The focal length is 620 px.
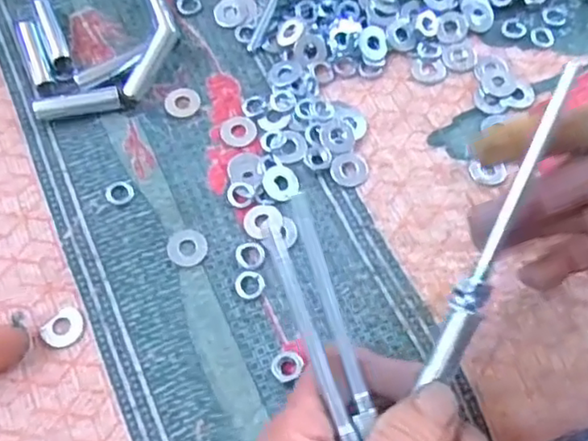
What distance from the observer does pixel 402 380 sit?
0.243m

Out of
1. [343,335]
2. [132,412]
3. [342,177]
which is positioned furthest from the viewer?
[342,177]

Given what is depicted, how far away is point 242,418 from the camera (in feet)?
0.880

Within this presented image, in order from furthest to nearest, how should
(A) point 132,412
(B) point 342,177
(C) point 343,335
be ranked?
1. (B) point 342,177
2. (A) point 132,412
3. (C) point 343,335

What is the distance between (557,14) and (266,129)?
0.599 ft

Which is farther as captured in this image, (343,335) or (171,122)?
(171,122)

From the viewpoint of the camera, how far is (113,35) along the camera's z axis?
13.61 inches

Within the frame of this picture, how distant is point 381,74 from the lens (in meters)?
0.341

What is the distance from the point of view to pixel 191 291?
29.2cm

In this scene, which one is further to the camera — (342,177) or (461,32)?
(461,32)

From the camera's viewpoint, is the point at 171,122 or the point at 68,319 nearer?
the point at 68,319

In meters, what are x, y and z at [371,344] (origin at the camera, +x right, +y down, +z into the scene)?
(0.035, 0.056, 0.280)

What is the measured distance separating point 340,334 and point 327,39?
17.8 centimetres

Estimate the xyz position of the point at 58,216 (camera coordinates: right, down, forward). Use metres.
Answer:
(-0.114, -0.002, 0.300)

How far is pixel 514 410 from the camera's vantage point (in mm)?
275

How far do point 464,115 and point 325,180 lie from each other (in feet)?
0.279

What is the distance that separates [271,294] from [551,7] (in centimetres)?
23.2

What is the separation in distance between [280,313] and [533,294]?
0.384ft

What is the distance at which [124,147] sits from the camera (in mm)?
318

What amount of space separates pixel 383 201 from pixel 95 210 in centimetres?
14.2

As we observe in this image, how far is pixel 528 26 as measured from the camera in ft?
1.152

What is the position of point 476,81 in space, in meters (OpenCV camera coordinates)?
(0.099, -0.076, 0.339)

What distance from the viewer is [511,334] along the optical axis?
281 millimetres
